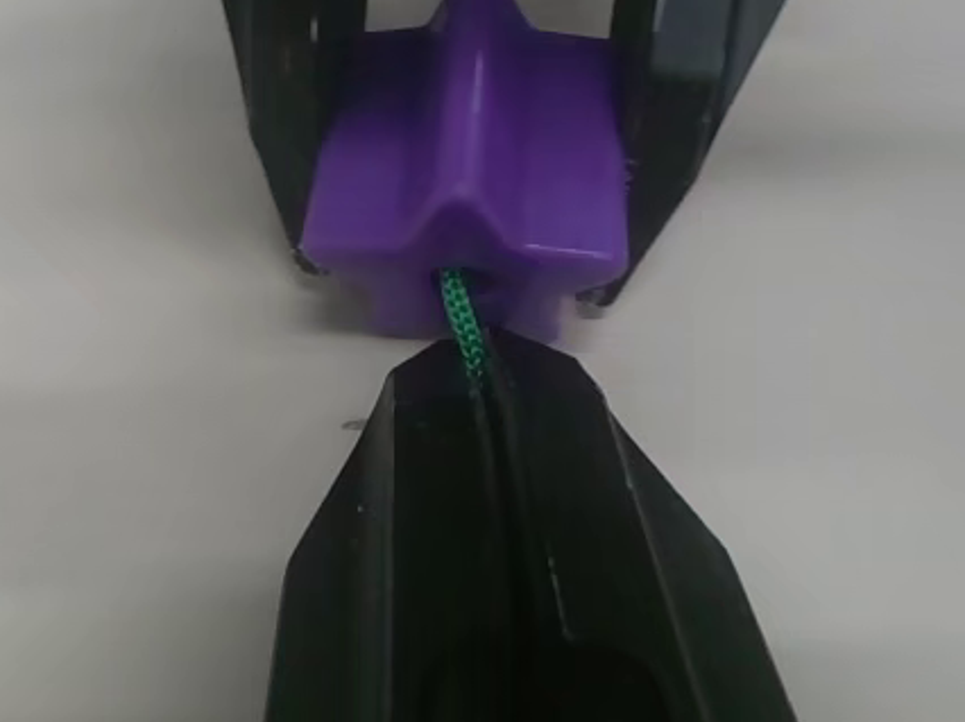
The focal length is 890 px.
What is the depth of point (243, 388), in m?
0.101
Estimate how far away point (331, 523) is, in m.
0.070
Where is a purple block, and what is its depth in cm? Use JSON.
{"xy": [463, 173], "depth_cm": 8.2}
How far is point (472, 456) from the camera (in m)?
0.071
